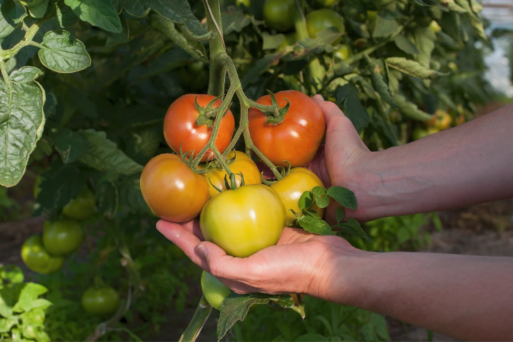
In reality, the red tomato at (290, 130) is 3.0 inches wide.
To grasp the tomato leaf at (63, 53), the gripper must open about 1.8 inches.
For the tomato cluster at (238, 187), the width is 7.0 inches.
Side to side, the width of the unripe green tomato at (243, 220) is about 3.0 inches.
